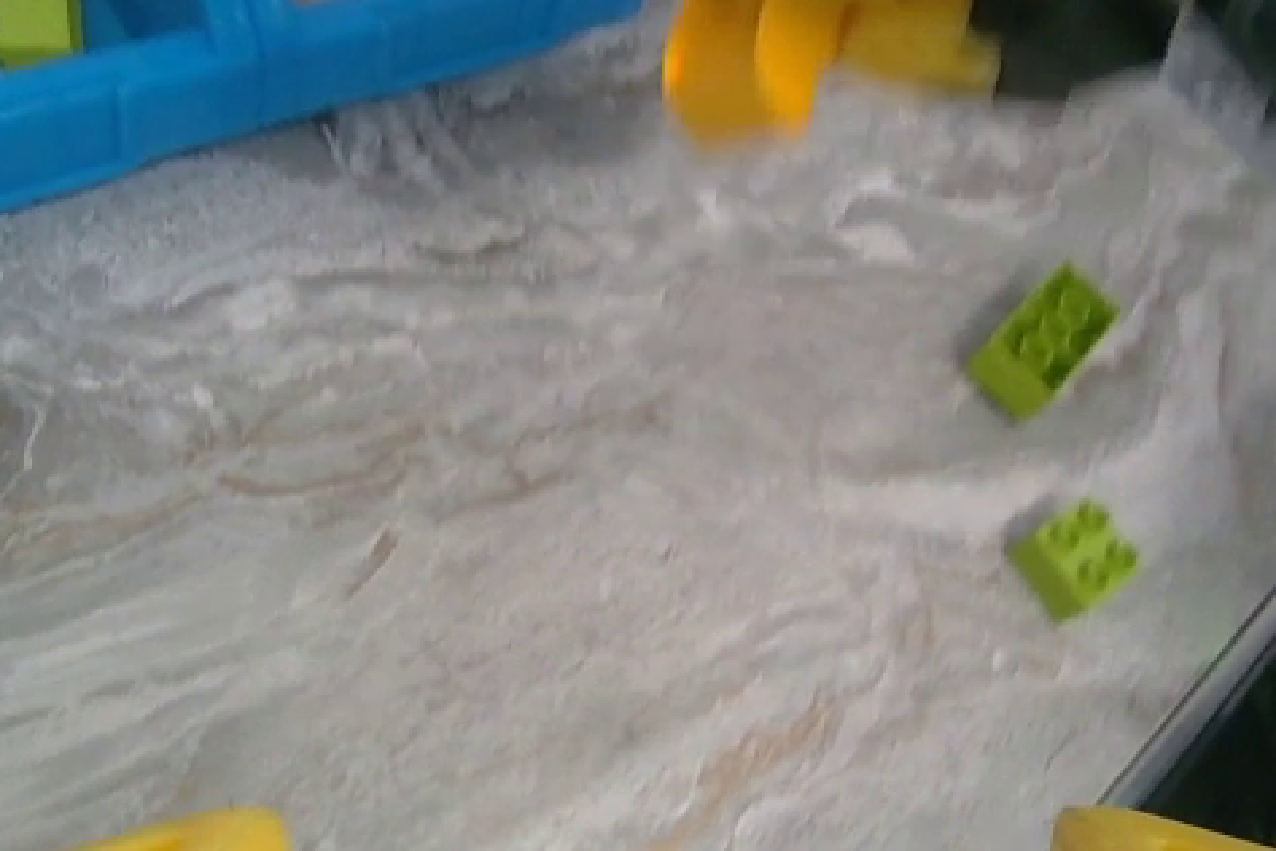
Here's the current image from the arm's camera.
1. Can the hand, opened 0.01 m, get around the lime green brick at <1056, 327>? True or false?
false
